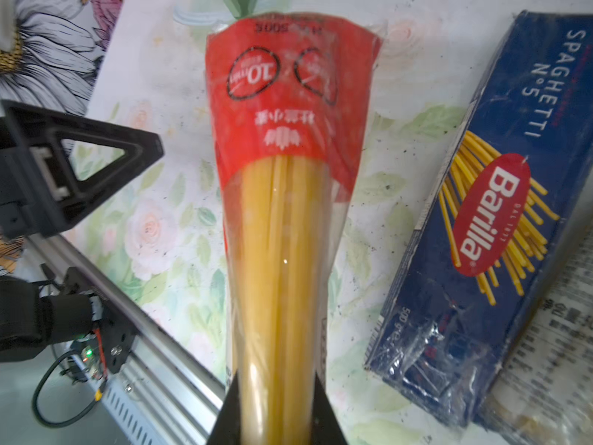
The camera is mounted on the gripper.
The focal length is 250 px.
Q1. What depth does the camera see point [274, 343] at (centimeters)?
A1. The z-distance from the camera to point [274, 343] is 6.3 centimeters.

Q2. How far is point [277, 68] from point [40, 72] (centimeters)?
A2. Going straight from point [277, 68] to point [40, 72] covers 66.2 centimeters.

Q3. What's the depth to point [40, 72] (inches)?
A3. Relative to the camera, point [40, 72] sits at a depth of 18.1 inches.

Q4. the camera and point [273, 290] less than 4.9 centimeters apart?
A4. no

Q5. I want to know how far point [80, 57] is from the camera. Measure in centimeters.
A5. From the viewpoint of this photo, point [80, 57] is 50.0 centimeters away.

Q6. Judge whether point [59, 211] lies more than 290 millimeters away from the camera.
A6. no

